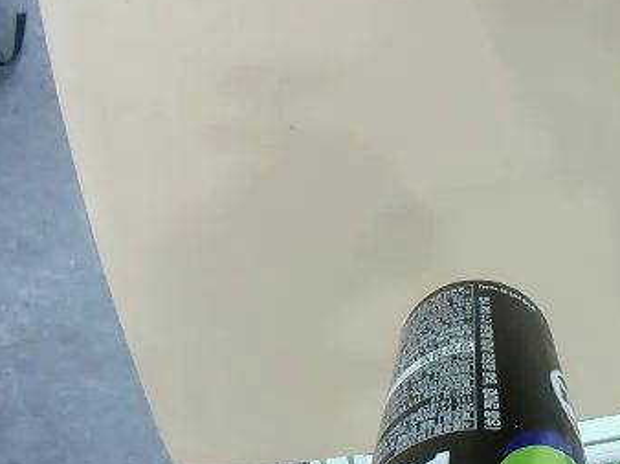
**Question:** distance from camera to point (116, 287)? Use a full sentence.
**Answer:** The distance between the lens and point (116, 287) is 50.8 centimetres.

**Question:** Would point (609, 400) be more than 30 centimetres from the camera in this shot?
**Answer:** yes

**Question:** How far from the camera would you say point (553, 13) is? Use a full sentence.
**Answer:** Along the camera's viewing axis, point (553, 13) is 39.9 centimetres out.

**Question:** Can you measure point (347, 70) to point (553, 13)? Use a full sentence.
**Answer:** Point (553, 13) lies at a distance from point (347, 70) of about 14.1 centimetres.

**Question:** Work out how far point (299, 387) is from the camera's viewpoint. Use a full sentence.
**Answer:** The camera is separated from point (299, 387) by 49.2 centimetres.

